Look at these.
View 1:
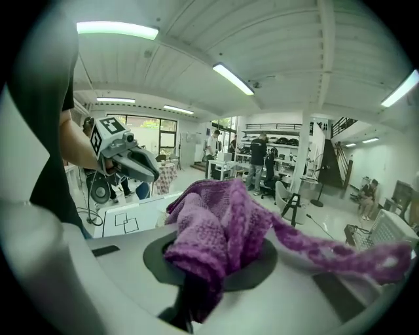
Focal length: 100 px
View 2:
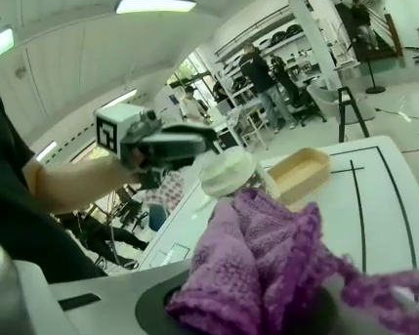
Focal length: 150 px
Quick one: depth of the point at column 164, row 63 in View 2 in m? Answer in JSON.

{"estimate_m": 4.08}

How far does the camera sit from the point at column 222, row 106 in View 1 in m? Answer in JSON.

{"estimate_m": 3.94}

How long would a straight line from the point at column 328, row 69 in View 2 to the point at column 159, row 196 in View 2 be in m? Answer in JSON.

{"estimate_m": 3.80}

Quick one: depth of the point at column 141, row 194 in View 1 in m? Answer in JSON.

{"estimate_m": 0.98}

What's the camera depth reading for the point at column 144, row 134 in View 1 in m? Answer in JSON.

{"estimate_m": 4.47}

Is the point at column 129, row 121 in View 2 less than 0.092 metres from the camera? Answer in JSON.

{"estimate": false}

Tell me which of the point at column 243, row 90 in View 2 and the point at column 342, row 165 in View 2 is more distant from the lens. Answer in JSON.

{"estimate": "point at column 243, row 90 in View 2"}

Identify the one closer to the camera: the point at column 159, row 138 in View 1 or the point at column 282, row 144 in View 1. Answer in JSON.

{"estimate": "point at column 282, row 144 in View 1"}

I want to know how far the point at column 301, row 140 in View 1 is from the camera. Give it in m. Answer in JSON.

{"estimate_m": 2.26}

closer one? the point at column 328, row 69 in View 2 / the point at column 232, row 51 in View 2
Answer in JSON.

{"estimate": "point at column 328, row 69 in View 2"}

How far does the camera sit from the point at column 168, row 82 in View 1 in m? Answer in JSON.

{"estimate_m": 2.27}

